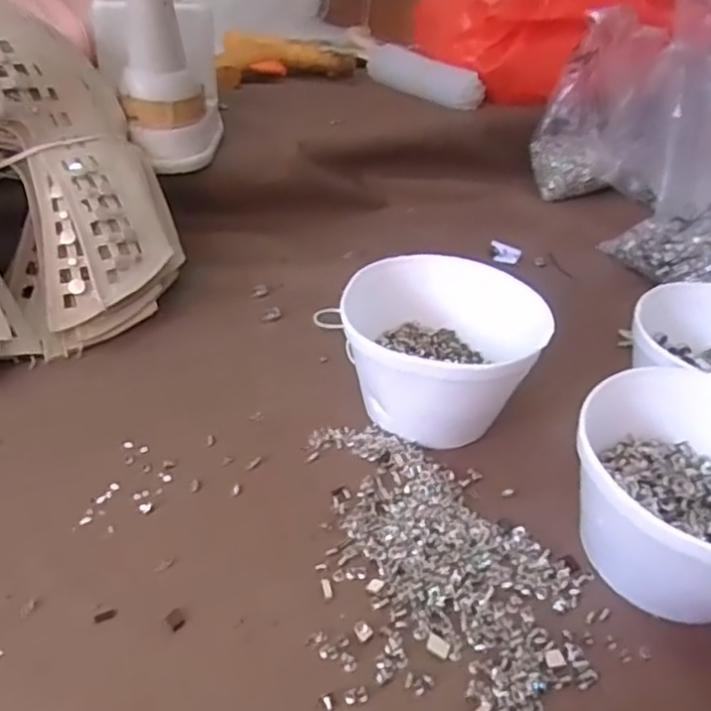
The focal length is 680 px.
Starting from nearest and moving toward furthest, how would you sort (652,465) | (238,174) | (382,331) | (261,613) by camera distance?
(261,613) → (652,465) → (382,331) → (238,174)

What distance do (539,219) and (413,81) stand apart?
0.774ft

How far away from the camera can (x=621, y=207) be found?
74.1 centimetres

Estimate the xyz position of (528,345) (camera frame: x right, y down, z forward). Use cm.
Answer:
(11.5, -0.7, 44.8)

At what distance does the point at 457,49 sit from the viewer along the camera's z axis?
0.791 m

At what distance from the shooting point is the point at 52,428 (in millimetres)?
420

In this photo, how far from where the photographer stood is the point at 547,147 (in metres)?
0.785

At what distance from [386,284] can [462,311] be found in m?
0.058

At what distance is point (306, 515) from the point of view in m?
0.379

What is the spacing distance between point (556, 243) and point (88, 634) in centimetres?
53.3

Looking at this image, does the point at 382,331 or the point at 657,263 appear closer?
the point at 382,331

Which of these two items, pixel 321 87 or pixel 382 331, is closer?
pixel 382 331

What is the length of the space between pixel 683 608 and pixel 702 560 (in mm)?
53

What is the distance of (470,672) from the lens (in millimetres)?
314

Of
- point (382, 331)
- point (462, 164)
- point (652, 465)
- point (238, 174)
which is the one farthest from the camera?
point (462, 164)

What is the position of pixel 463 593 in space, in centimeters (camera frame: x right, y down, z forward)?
(5.5, 12.1, 34.5)

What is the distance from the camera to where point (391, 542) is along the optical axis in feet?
1.193

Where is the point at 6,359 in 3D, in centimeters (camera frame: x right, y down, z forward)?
(-23.8, 0.3, 46.0)

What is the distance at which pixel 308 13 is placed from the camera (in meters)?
1.001

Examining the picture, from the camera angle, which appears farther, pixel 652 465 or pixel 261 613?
pixel 652 465

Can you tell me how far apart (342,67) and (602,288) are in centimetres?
43.1

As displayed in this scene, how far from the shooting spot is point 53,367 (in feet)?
1.524

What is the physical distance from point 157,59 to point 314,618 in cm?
43.2
